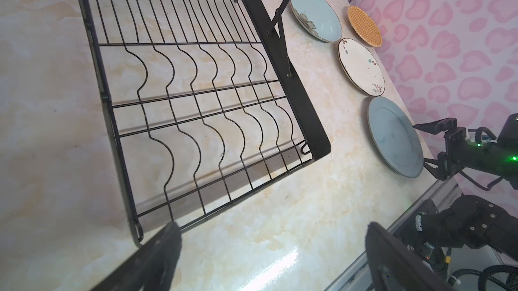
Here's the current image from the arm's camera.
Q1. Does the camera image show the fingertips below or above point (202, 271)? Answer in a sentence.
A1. In the camera image, the fingertips are above point (202, 271).

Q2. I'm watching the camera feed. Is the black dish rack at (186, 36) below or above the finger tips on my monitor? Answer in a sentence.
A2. In the 2D image, the black dish rack at (186, 36) is above the finger tips.

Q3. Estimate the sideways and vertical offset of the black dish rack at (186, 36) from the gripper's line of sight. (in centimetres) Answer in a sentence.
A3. The horizontal and vertical correction to target the black dish rack is 14.8 cm left and 6.0 cm up.

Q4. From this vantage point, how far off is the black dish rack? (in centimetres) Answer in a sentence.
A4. The range from the camera to the black dish rack is 35.2 cm.

